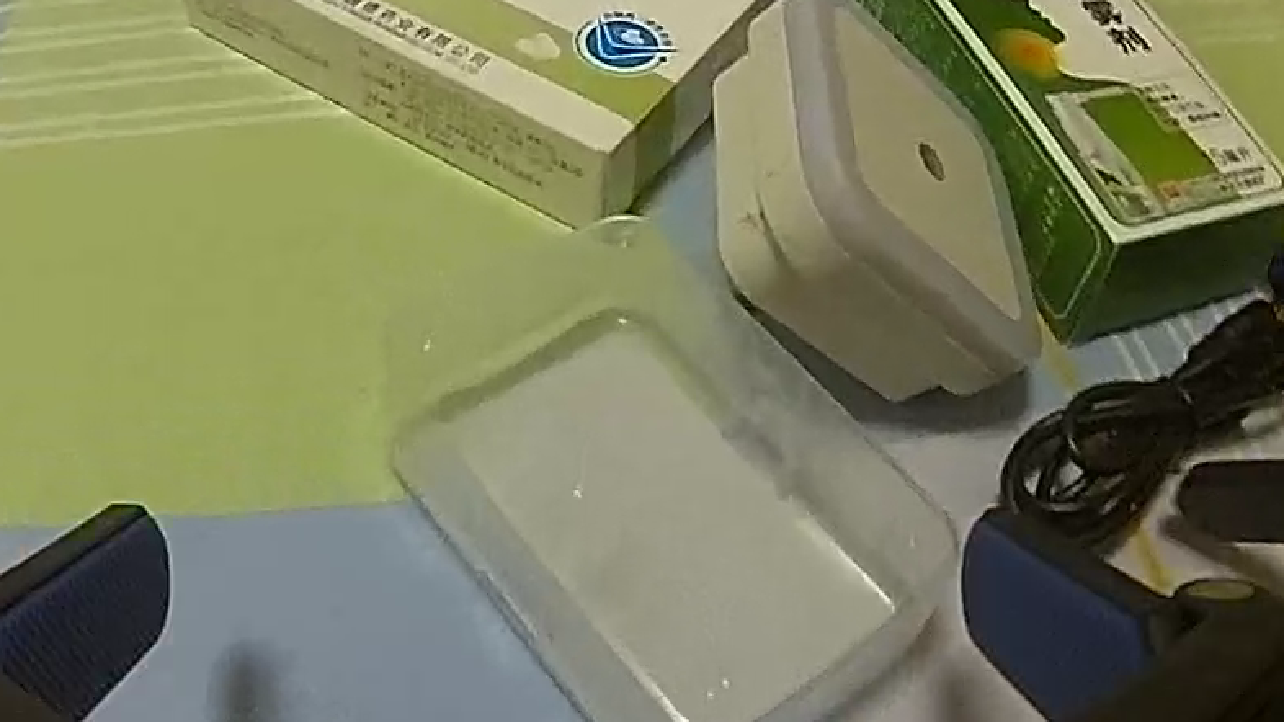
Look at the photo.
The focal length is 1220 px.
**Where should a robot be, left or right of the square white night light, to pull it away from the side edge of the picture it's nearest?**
Left

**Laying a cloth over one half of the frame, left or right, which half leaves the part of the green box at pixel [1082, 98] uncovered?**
Left

